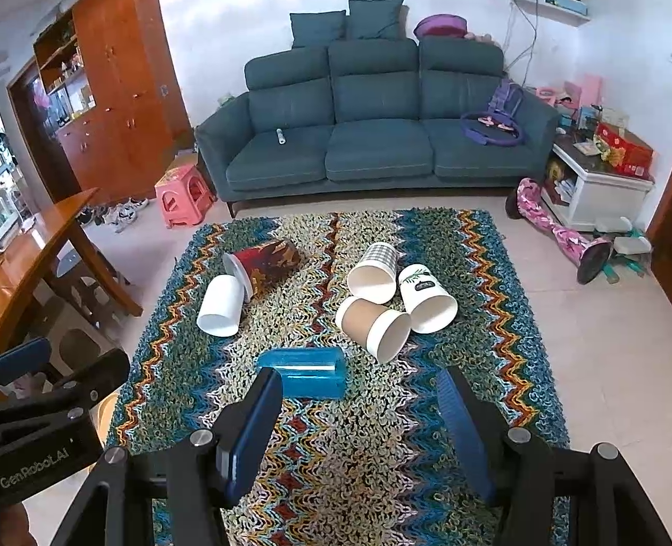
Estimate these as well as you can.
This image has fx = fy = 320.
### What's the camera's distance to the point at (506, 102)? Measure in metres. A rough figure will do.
Depth: 1.6 metres.

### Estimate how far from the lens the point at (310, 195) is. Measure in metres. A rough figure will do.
1.8 metres or so.

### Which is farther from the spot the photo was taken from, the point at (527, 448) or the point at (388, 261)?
The more distant is the point at (388, 261).

